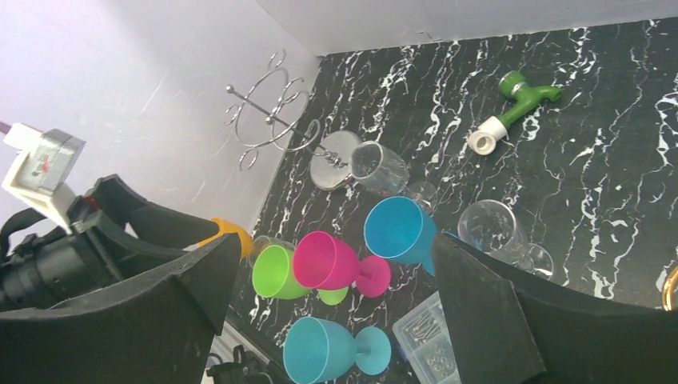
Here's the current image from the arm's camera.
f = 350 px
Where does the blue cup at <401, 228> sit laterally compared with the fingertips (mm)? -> right 95 mm
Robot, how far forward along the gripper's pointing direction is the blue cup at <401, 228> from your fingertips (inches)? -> 8.1 in
